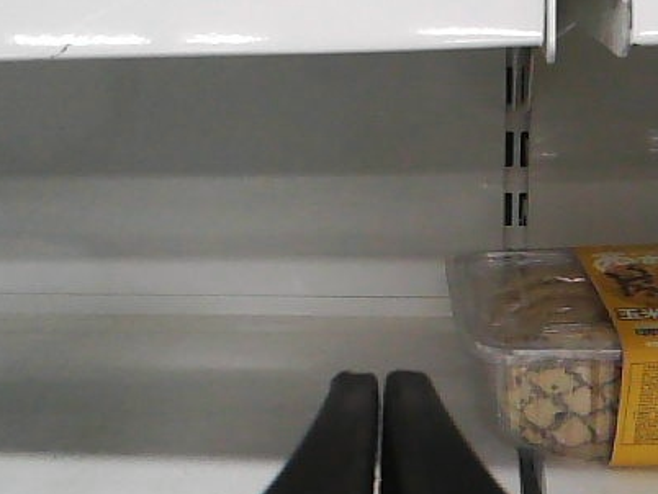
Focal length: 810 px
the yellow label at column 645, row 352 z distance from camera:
41.8 centimeters
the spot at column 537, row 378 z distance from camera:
44.5 centimeters
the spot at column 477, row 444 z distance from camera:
50.6 centimeters
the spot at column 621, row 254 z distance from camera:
53.0 centimeters
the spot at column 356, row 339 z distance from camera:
65.0 centimeters
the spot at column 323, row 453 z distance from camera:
9.1 centimeters
